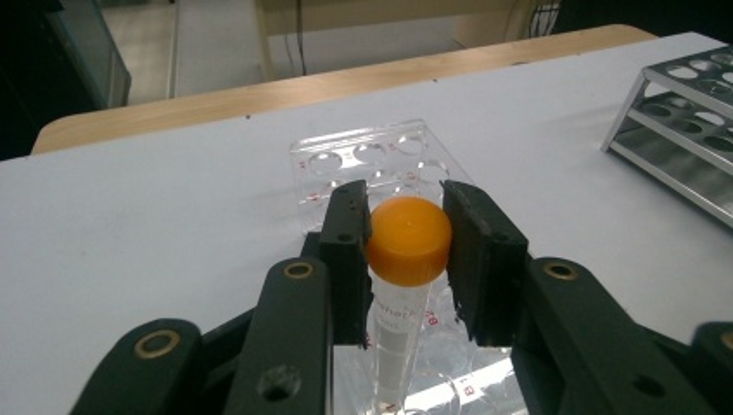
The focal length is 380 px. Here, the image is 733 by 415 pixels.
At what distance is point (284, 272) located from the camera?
2.80 inches

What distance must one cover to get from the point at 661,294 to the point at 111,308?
12.46 inches

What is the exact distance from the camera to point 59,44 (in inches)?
41.89

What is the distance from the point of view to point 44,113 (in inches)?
42.46

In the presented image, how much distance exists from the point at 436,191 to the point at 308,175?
63 millimetres

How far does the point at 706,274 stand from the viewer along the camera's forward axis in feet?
0.749

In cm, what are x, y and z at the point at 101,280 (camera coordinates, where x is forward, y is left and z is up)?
(22.3, 15.9, -4.4)

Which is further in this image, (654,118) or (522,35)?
(522,35)

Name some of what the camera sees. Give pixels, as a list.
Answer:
- orange-capped tube (403, 260)

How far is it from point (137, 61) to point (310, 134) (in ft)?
7.471

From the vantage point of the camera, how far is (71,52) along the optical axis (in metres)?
1.108

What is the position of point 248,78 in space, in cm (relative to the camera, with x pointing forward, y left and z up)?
(192.5, 61.0, 66.4)

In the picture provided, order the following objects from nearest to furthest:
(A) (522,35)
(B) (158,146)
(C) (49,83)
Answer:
(B) (158,146)
(C) (49,83)
(A) (522,35)

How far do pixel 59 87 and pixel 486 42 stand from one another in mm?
1714

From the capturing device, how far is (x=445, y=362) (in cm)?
10.3

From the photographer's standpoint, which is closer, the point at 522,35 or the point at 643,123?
the point at 643,123

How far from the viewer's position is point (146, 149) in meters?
0.316

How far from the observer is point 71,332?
200 millimetres
